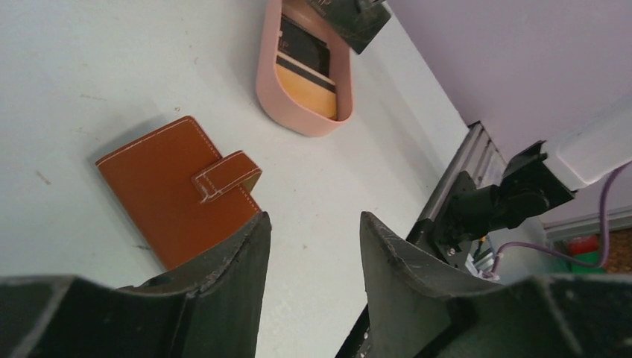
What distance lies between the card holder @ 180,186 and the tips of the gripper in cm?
Approximately 11.2 centimeters.
